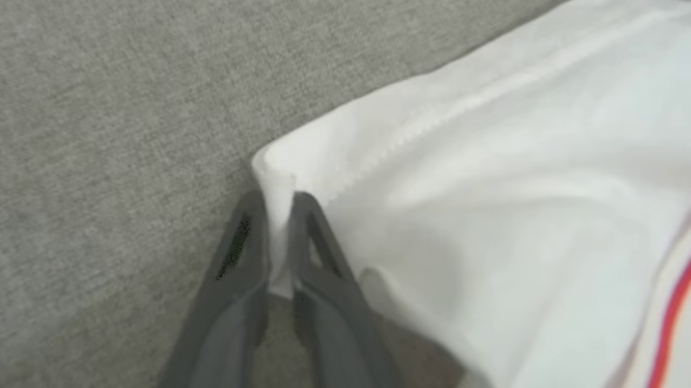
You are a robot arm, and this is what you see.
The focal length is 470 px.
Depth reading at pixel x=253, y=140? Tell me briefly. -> Relative to the camera, pixel x=253, y=140 sits at a depth of 10.1 cm.
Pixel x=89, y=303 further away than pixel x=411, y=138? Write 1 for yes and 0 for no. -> 0
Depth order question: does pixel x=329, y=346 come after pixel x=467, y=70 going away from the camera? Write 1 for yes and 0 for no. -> 0
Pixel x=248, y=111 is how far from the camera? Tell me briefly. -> Measured from the camera, pixel x=248, y=111 is 10.2 cm away.
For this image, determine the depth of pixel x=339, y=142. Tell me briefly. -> The range from the camera to pixel x=339, y=142 is 10.7 cm.
